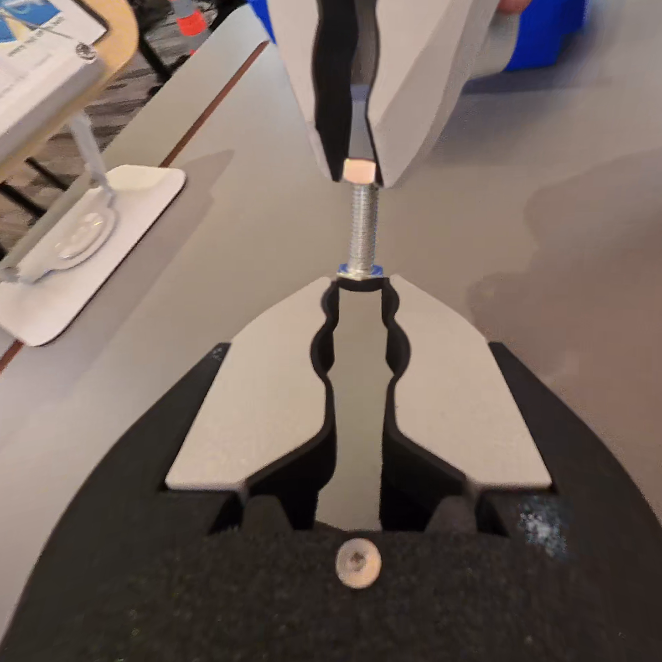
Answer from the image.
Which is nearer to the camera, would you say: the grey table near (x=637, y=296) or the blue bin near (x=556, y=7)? the grey table
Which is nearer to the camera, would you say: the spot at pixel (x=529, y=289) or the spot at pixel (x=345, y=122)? the spot at pixel (x=345, y=122)
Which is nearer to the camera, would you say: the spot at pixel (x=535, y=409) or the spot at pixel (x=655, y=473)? the spot at pixel (x=535, y=409)
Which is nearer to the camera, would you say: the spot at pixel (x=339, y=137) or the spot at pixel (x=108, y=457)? the spot at pixel (x=108, y=457)
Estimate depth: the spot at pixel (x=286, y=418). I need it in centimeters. 7.7 centimetres
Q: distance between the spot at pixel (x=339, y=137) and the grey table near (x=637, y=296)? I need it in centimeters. 16.9 centimetres
